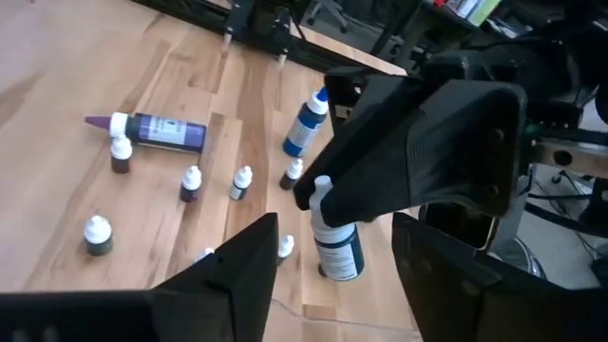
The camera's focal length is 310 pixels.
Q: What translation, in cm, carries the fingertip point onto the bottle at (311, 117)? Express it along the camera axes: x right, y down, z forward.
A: (-1.0, -8.9, 28.5)
